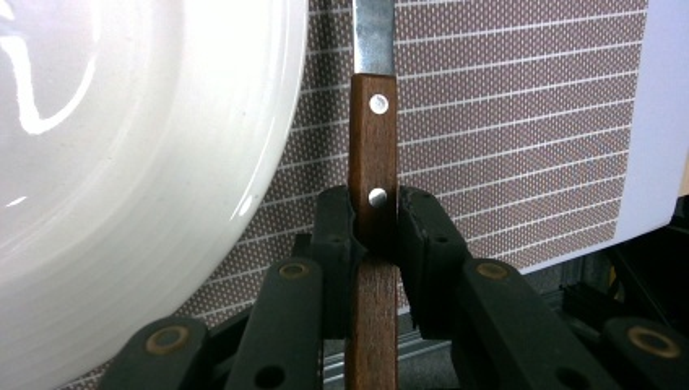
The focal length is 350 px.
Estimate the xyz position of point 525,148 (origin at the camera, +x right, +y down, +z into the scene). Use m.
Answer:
(0.082, -0.021, 0.159)

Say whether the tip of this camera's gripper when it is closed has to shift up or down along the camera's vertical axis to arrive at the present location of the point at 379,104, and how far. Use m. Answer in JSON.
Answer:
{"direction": "up", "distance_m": 0.029}

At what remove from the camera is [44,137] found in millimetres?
99

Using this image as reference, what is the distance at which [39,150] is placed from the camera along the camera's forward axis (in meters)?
0.10

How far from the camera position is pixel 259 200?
3.79 inches

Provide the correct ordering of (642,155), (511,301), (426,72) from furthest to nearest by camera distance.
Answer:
(642,155)
(426,72)
(511,301)

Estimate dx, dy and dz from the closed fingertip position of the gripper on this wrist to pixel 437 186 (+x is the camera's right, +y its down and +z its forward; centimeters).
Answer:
(3.2, -1.0, 4.0)

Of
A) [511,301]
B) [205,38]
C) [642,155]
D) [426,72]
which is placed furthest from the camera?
[642,155]

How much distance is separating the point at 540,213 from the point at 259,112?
0.479 ft

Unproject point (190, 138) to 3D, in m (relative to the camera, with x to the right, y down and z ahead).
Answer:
(-0.041, -0.015, 0.093)

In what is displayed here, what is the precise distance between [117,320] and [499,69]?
0.526 feet

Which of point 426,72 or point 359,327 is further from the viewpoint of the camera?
point 426,72

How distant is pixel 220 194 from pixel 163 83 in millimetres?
33

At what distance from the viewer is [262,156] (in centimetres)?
9.4

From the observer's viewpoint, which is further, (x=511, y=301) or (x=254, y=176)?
(x=254, y=176)

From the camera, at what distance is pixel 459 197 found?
15.7cm

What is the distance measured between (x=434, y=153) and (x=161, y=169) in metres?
0.10

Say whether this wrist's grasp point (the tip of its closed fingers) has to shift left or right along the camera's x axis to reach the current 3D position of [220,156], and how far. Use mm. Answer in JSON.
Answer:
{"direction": "left", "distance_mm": 42}

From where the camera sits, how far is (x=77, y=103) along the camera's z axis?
100mm

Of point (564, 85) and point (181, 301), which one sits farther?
point (564, 85)

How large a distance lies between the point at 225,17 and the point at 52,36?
5.2 centimetres

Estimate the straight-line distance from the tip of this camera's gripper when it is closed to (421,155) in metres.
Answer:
0.05

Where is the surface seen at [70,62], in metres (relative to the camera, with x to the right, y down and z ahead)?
(-0.077, -0.037, 0.098)

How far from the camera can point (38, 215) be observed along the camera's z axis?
0.10 m

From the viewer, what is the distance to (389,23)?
0.09 meters

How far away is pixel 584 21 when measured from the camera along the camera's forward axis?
150 millimetres

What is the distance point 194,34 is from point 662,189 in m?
0.24
